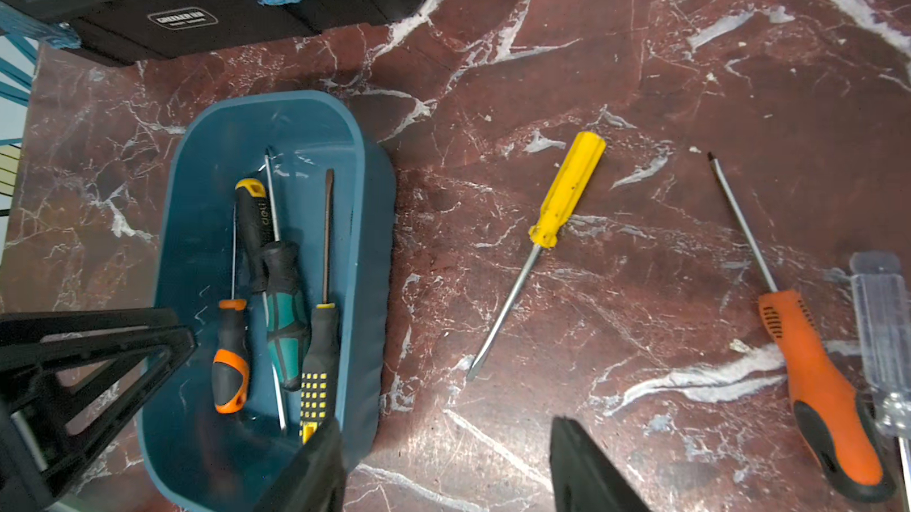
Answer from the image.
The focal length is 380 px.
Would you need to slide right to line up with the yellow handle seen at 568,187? yes
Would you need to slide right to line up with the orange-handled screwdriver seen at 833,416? yes
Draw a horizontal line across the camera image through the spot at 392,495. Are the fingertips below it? No.
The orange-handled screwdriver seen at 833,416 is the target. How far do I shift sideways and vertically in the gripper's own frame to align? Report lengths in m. Move 0.168 meters to the right and 0.057 meters down.
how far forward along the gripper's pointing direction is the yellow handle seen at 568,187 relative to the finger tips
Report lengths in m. 0.145 meters ahead.
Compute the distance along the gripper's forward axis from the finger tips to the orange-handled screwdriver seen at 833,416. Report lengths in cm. Something like 5.2 centimeters.
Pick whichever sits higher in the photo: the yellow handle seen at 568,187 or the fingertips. In the photo, the yellow handle seen at 568,187 appears higher than the fingertips.
